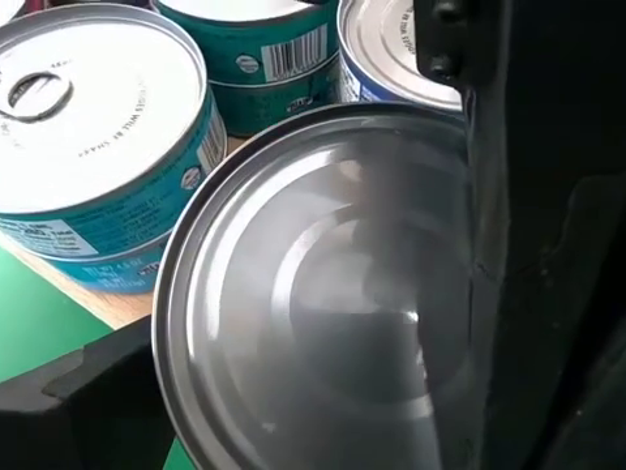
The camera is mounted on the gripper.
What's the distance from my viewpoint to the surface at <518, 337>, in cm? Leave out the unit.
6.0
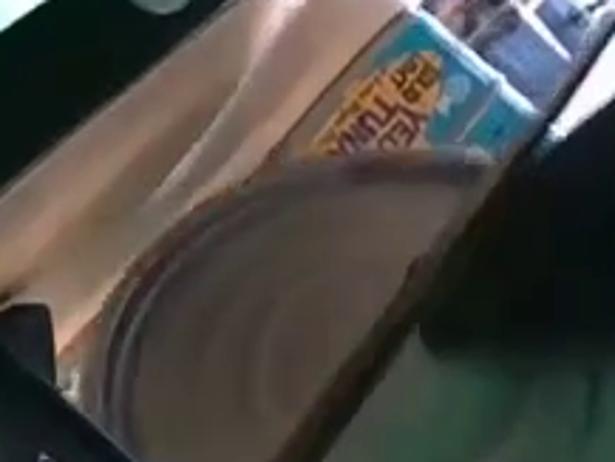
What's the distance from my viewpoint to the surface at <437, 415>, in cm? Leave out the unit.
10.4
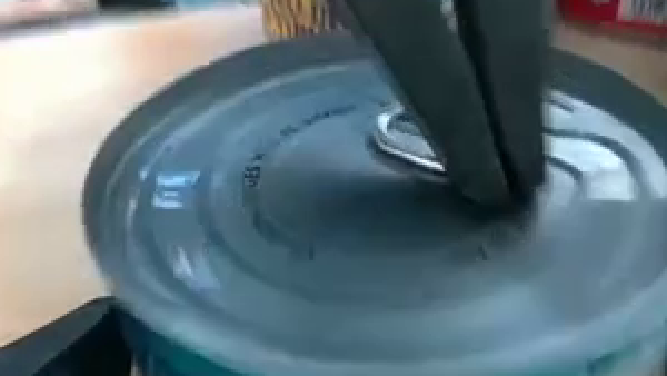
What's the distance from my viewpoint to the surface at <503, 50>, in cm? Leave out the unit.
9.3
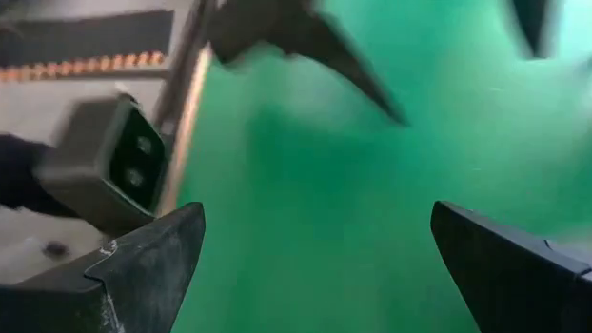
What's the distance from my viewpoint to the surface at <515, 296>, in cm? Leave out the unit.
7.2
